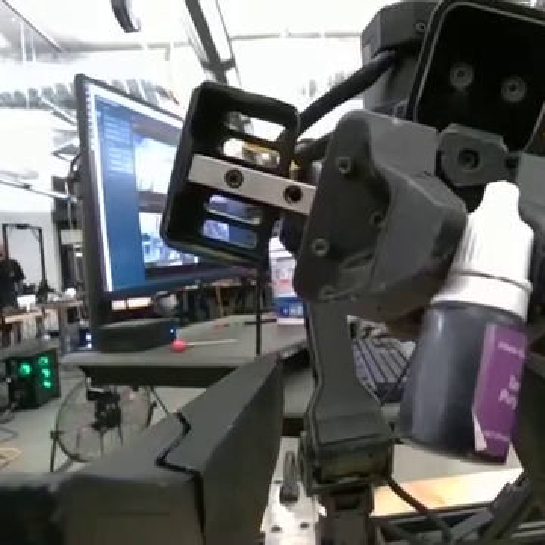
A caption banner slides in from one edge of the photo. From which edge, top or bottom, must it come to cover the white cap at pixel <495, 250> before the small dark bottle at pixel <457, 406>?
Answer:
top
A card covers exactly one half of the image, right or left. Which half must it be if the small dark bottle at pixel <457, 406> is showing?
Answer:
left
